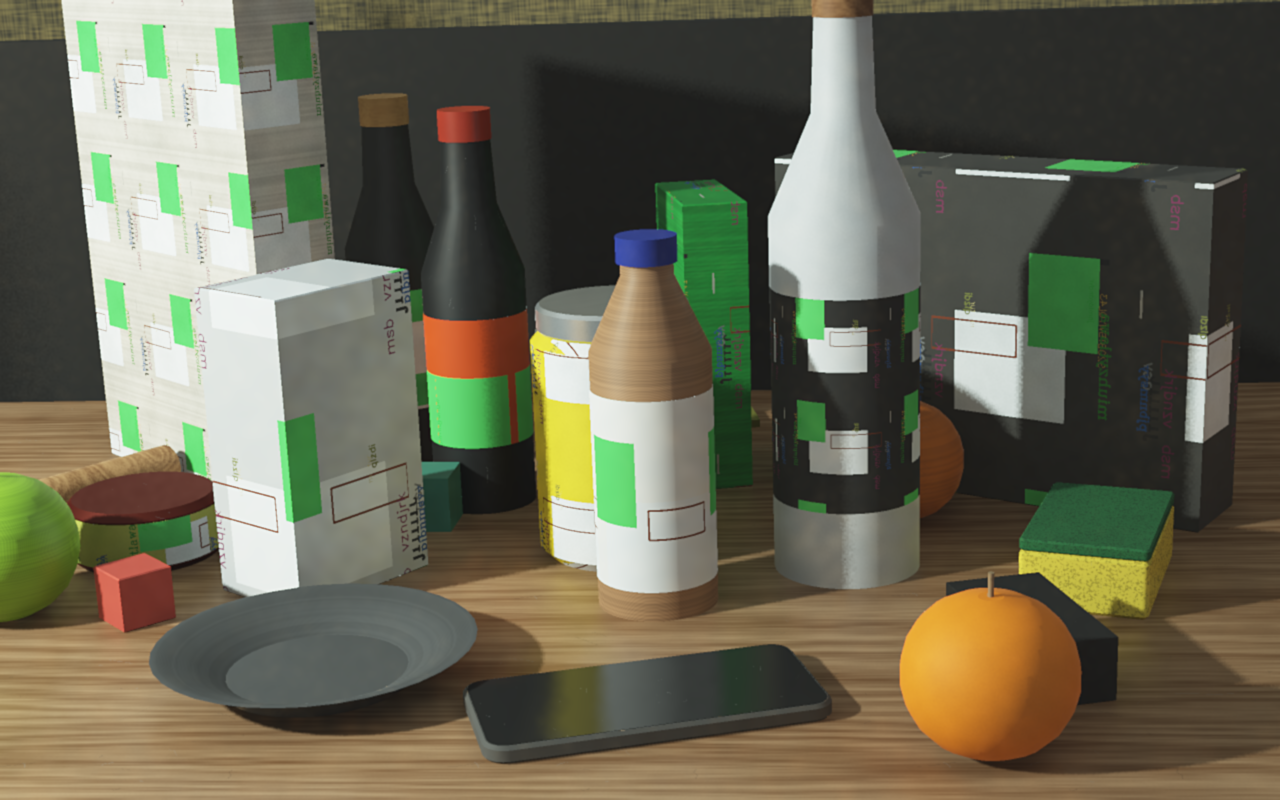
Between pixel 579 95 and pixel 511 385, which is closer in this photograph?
pixel 511 385

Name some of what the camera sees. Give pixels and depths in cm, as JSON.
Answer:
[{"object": "bottle", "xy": [477, 327], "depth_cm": 107.8}]

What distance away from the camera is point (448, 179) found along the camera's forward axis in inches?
42.28

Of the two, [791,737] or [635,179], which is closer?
[791,737]

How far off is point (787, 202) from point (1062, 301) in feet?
0.65

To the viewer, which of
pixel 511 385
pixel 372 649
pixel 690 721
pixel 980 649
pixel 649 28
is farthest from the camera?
pixel 649 28

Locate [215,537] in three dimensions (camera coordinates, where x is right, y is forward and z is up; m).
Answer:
(-0.233, 1.047, -0.076)

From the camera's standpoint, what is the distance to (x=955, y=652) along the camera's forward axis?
0.75 meters

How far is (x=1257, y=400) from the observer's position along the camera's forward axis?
50.54 inches

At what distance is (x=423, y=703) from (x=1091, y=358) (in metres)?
0.42

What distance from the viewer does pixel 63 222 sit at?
150.7 centimetres

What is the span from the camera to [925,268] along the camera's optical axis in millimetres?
1090

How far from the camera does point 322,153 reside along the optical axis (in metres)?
1.10

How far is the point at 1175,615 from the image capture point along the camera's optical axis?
3.013ft

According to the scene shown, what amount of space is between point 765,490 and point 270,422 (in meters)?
0.32

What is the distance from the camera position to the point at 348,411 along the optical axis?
3.163 feet

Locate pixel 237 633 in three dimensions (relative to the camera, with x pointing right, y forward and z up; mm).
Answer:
(-193, 911, -112)

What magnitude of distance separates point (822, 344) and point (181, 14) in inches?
16.70
